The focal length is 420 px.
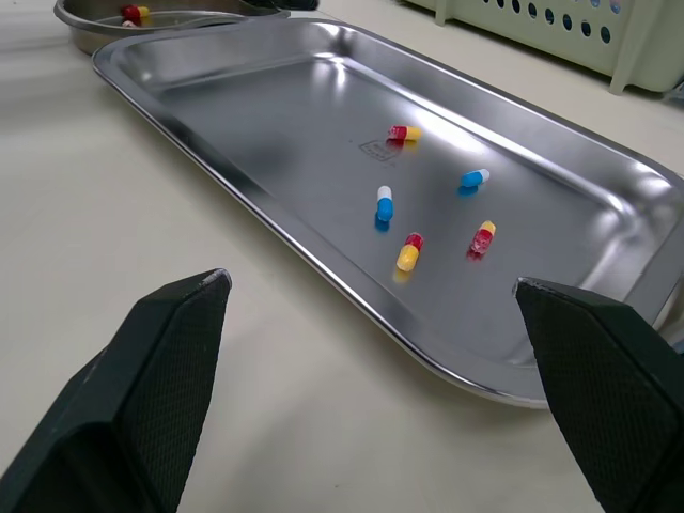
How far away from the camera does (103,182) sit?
0.640ft

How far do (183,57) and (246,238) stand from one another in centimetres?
17.2

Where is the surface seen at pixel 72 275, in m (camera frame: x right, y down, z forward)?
(-0.101, 0.007, 0.154)

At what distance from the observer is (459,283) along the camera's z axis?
17.9cm

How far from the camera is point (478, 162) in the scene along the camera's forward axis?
0.849 feet

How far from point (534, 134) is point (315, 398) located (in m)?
0.227

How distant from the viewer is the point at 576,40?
0.402 metres

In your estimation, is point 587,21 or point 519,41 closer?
point 587,21

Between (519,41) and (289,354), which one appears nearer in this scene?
(289,354)

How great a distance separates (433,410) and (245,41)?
0.939 feet

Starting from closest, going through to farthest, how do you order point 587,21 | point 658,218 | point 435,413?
point 435,413, point 658,218, point 587,21

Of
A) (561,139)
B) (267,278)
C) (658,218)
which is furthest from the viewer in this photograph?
(561,139)

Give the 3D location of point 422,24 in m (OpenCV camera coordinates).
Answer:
(0.092, -0.269, 0.480)

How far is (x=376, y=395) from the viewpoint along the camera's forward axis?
135mm

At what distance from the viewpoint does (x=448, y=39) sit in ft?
1.473

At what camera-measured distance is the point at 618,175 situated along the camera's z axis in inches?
9.49

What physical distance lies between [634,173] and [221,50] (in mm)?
276

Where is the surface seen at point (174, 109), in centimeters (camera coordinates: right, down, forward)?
(-10.2, -8.9, 25.1)

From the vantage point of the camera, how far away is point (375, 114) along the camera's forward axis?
287 millimetres

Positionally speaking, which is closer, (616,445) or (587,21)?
(616,445)

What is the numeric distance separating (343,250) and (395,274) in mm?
25

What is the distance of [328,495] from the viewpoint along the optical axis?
0.112 meters

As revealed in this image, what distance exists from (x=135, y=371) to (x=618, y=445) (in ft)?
0.245
